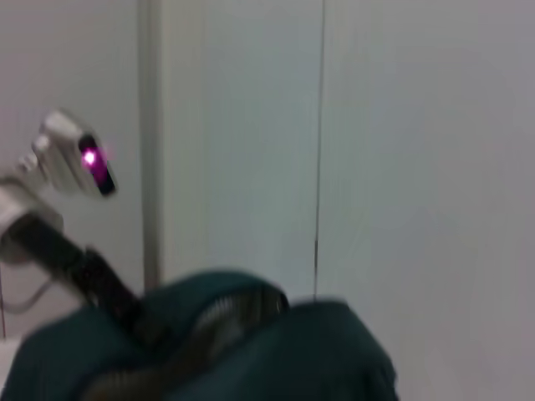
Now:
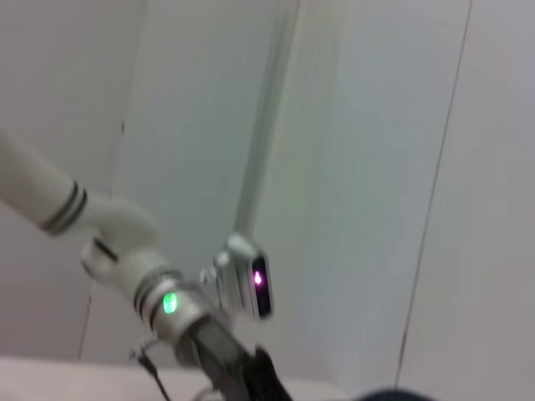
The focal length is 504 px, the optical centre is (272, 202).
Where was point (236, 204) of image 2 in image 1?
[135, 140]
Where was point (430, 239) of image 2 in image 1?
[326, 139]
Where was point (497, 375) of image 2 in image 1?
[414, 279]
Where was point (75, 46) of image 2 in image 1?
out of view
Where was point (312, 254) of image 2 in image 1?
[217, 180]
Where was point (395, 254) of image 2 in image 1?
[295, 164]
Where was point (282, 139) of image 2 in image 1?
[165, 56]
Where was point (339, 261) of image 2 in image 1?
[243, 183]
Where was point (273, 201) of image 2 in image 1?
[171, 129]
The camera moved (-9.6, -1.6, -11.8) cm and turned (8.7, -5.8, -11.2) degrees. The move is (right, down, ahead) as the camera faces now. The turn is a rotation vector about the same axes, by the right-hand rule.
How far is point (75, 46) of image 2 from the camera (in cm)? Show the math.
Same point in image 1: out of view, so can't triangulate
Depth ~ 140.9 cm
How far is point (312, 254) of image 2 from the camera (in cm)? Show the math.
Same point in image 1: (217, 180)
Lens distortion: small
Corrected for the turn = (217, 180) rotated by (-8.7, 5.8, 11.2) degrees = (266, 251)
Shift in x = 266 - 312 = -46 px
Pixels from centre = 266 - 272 = -6 px
Depth = (focal length * move right - pixels from centre * move ahead) / shift = (504 * (-9.6) - (-6) * (-11.8)) / (-46) = (-4838.4 - 70.8) / (-46) = -4909.2 / (-46) = 106.7 cm
